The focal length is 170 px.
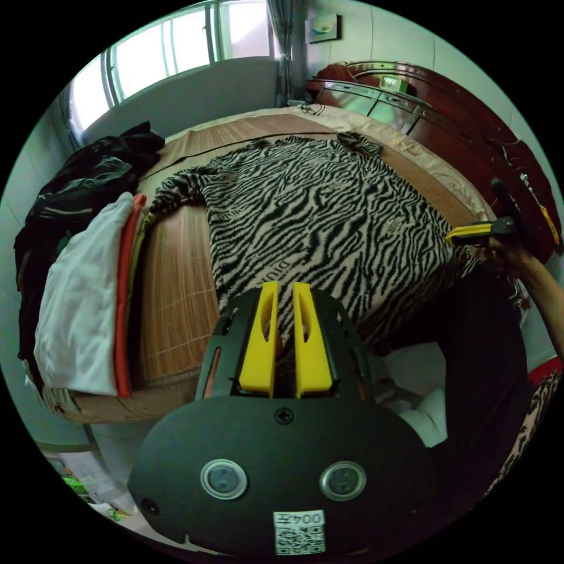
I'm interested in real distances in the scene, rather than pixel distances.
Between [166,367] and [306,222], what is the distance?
1.544 ft

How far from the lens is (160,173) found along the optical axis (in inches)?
24.99

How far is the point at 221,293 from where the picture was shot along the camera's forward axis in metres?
0.32

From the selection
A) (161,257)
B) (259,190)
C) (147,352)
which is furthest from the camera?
(259,190)

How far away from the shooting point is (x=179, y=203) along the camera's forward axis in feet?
1.51

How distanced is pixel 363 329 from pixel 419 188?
0.74 m

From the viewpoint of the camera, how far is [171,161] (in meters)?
0.68

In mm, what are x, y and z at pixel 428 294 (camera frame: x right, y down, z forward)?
(406, 18, 364)

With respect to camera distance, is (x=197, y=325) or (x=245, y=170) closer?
(x=197, y=325)

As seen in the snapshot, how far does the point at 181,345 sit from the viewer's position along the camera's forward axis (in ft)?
0.92

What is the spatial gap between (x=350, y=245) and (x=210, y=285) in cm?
33.8

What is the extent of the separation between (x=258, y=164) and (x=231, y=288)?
56.7 centimetres

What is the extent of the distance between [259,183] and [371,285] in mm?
473

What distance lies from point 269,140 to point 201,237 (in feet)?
2.56

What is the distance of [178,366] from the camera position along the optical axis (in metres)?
0.26

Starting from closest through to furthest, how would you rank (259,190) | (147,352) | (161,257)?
(147,352), (161,257), (259,190)

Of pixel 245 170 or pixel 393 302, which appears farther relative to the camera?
pixel 245 170

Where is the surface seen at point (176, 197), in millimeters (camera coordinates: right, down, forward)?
(-376, -312, 449)

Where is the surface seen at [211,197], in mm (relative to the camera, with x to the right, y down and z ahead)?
(-220, -267, 422)

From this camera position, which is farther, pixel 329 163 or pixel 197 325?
pixel 329 163

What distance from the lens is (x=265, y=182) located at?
0.50 metres

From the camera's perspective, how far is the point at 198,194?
0.45 m

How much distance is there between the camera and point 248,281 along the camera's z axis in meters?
0.34
